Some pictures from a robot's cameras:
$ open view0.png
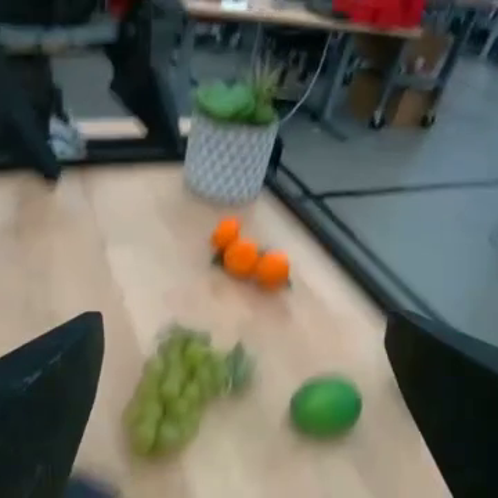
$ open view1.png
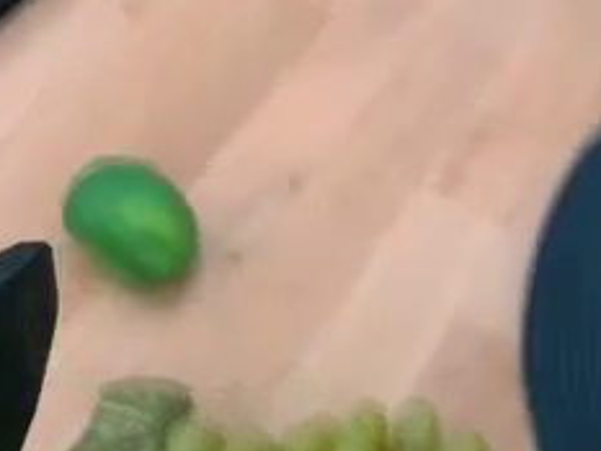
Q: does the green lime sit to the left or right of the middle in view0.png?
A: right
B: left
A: A
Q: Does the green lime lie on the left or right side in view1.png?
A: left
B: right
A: A
